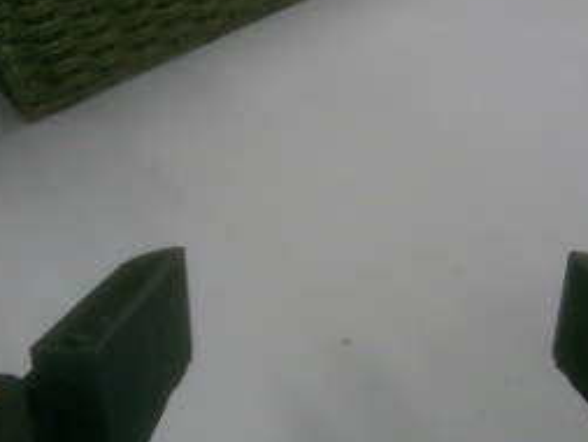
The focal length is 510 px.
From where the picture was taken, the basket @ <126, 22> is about 34cm away.
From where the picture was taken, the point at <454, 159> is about 27cm away.
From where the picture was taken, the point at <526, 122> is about 29cm away.
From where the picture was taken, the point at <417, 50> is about 35cm away.
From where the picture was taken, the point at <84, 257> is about 26cm away.
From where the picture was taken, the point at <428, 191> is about 26cm away.
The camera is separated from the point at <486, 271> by 22cm.
